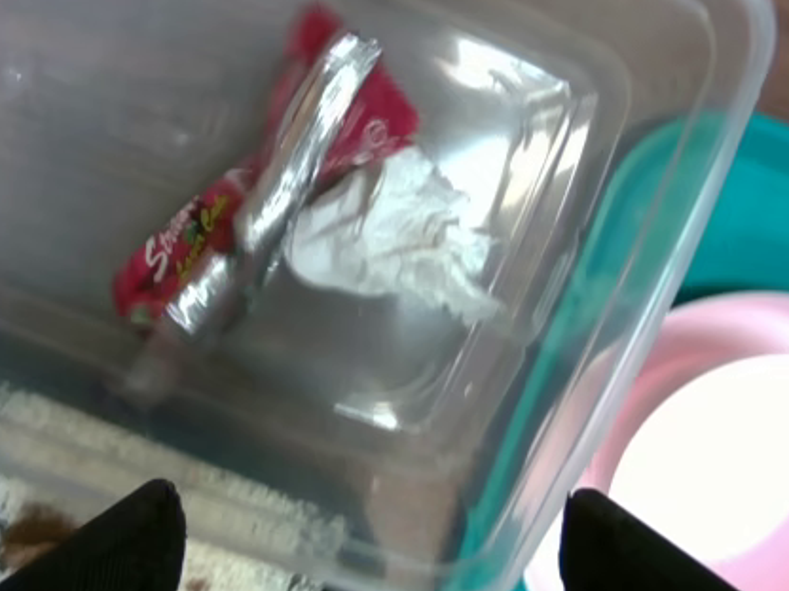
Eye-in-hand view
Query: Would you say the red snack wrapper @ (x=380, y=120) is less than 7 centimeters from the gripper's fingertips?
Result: No
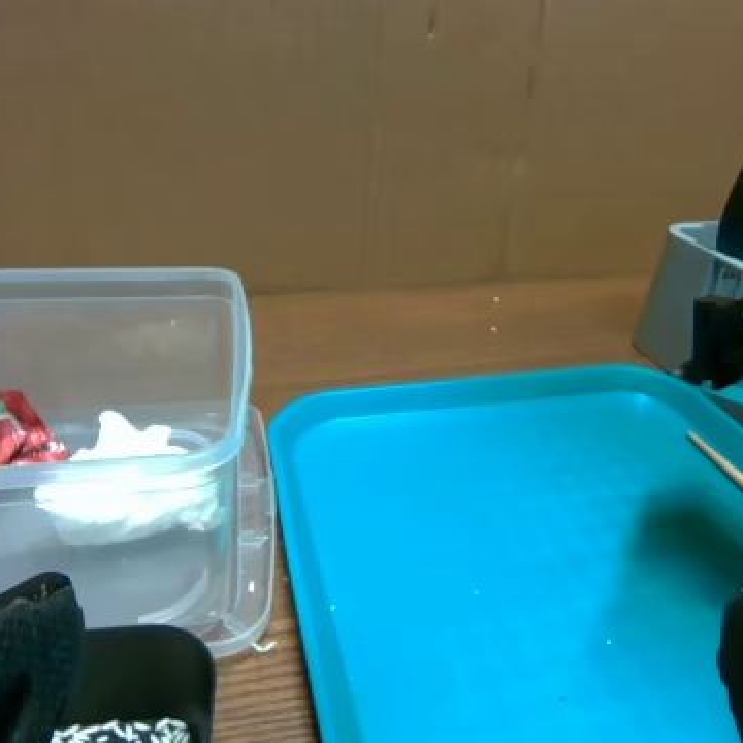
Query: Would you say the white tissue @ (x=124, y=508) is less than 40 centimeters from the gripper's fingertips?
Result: Yes
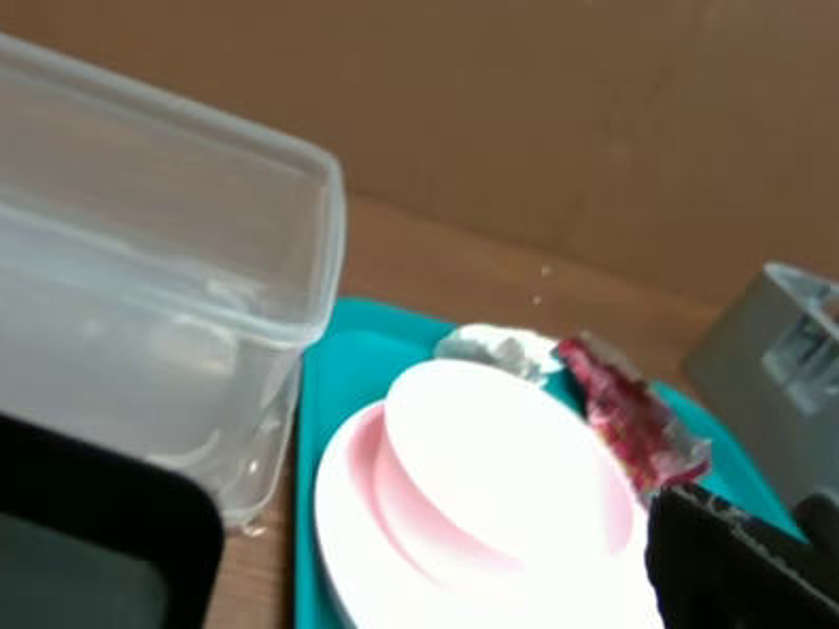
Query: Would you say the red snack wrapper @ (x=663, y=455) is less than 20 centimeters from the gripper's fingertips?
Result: No
